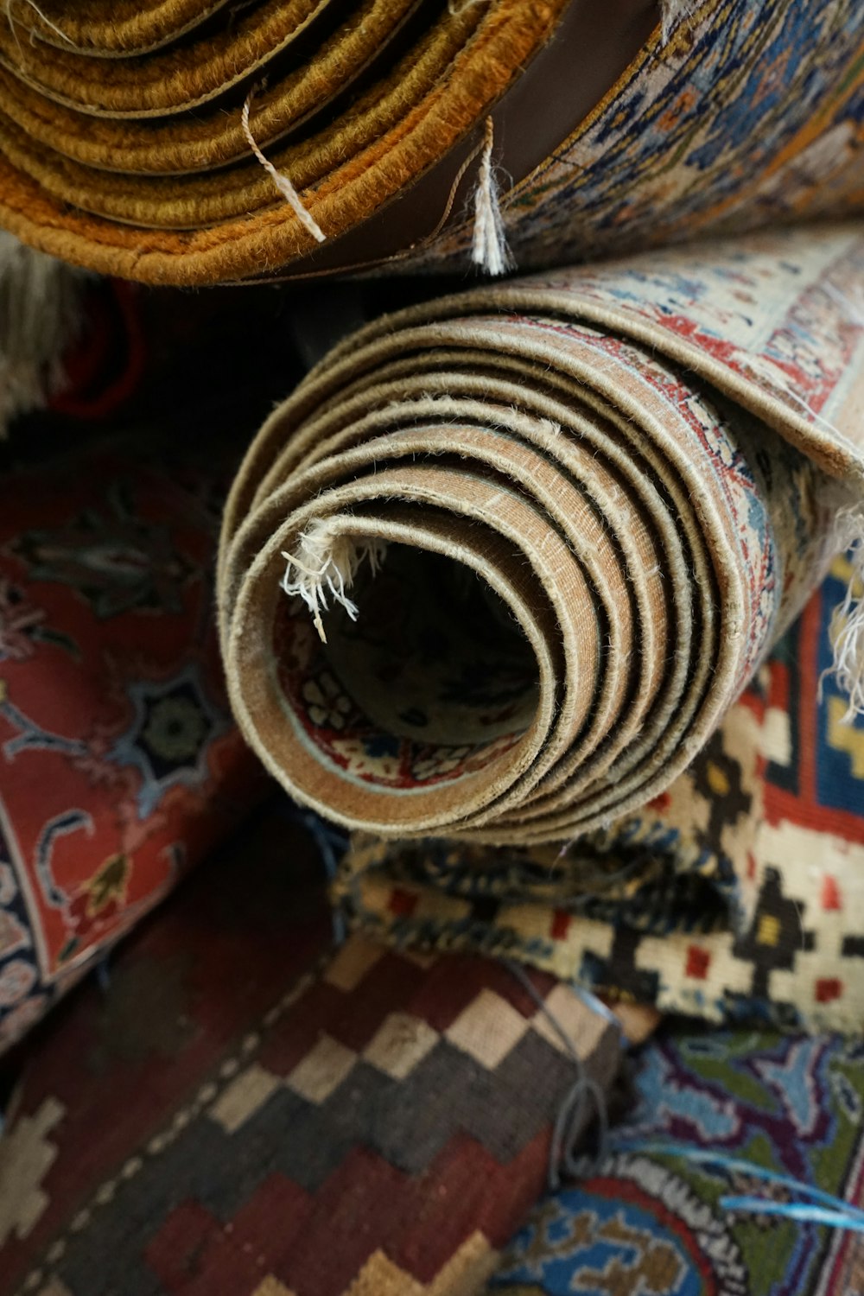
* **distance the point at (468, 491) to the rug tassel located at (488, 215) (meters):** 0.094
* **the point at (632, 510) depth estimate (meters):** 0.404
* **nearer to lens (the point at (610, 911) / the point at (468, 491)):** point at (468, 491)
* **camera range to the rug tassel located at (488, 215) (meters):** 0.405
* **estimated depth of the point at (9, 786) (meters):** 0.543
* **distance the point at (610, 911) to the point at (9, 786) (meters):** 0.281
